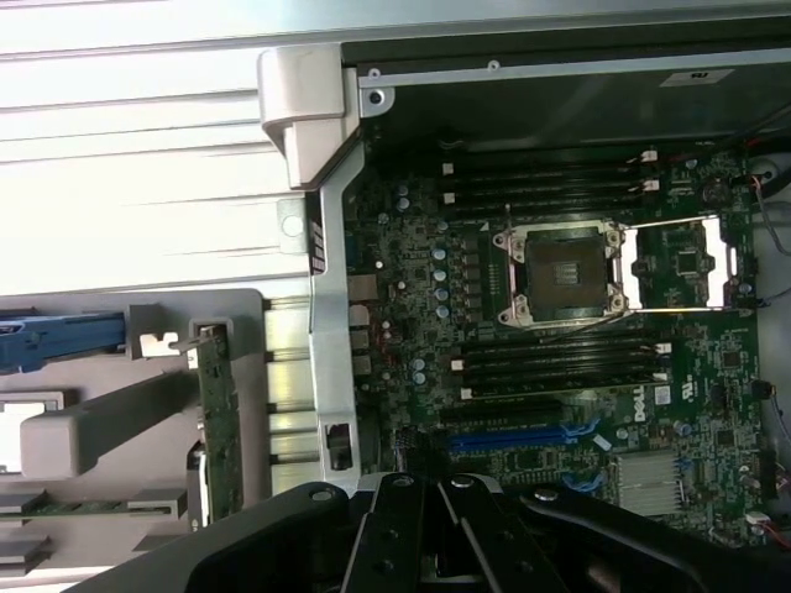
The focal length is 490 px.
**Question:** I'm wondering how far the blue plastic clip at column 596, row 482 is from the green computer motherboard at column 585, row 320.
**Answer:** Approx. 0.12 metres.

